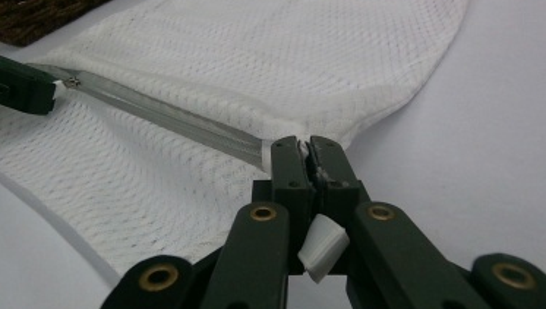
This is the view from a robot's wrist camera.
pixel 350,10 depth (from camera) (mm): 270
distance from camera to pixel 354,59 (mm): 225
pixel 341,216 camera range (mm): 81
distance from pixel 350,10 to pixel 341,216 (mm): 240
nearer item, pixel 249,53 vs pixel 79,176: pixel 79,176
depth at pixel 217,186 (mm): 150
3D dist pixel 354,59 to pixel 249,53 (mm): 80
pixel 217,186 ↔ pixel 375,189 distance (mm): 76
